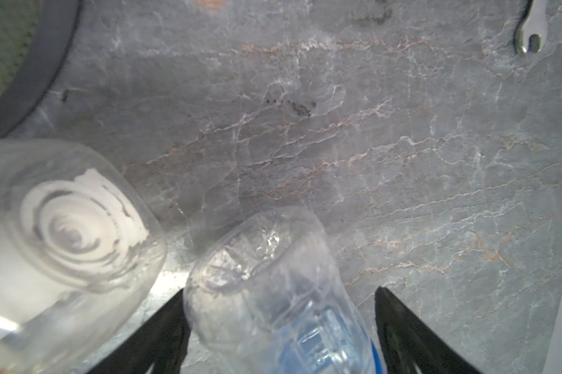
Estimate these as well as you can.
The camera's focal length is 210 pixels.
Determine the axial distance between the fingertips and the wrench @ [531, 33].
10.1 cm
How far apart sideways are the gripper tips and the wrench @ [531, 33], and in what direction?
Right 16.5 cm
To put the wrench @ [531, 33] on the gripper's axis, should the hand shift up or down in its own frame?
Up
